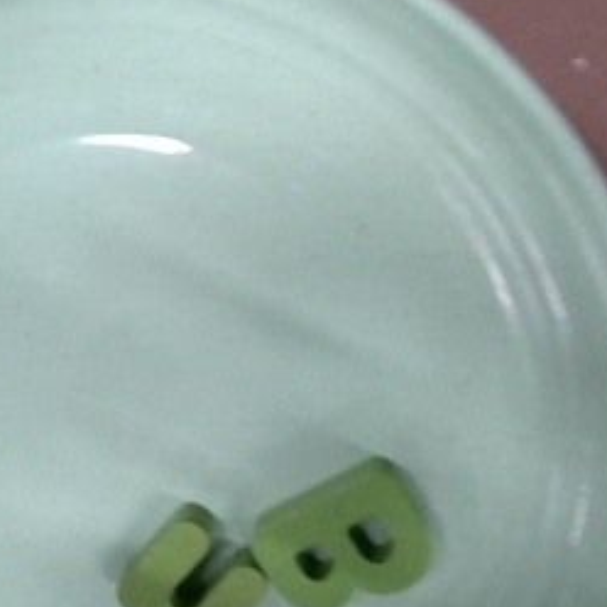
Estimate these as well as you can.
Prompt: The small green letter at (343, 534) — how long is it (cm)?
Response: 3.1 cm.

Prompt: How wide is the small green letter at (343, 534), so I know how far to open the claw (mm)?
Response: 22 mm.

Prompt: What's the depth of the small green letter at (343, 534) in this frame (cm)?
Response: 18.1 cm.

